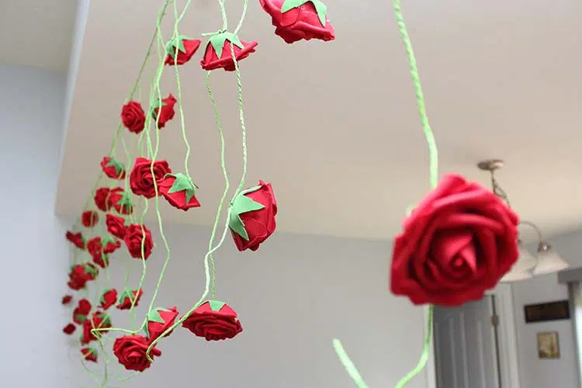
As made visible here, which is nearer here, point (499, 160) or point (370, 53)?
point (370, 53)

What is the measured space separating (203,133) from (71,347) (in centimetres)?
159

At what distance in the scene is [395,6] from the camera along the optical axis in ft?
1.65

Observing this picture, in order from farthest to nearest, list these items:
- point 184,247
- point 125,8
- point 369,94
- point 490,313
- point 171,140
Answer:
point 490,313 → point 184,247 → point 171,140 → point 369,94 → point 125,8

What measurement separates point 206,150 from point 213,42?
163cm

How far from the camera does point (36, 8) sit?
2.74 metres

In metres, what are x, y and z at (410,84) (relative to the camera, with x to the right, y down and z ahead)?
(0.37, -0.34, 1.97)

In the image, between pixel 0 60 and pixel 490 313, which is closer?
pixel 0 60

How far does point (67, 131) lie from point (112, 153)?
22 cm

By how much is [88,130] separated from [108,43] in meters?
0.65

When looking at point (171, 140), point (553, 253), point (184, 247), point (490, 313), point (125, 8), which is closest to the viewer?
point (125, 8)

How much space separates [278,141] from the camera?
246 cm

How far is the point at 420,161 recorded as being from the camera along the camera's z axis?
8.91ft

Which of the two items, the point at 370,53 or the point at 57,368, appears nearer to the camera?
the point at 370,53

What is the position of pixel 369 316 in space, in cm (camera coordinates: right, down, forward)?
(52, 82, 424)

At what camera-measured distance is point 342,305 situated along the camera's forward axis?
419 cm

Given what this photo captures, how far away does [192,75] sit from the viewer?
1.90 metres

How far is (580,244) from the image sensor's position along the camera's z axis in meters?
4.11

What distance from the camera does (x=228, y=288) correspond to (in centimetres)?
390

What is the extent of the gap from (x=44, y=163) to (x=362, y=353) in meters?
2.27

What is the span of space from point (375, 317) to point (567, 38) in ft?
9.27

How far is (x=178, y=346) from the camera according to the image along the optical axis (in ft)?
11.9

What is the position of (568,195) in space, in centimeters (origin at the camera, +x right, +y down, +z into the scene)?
(143, 1, 330)
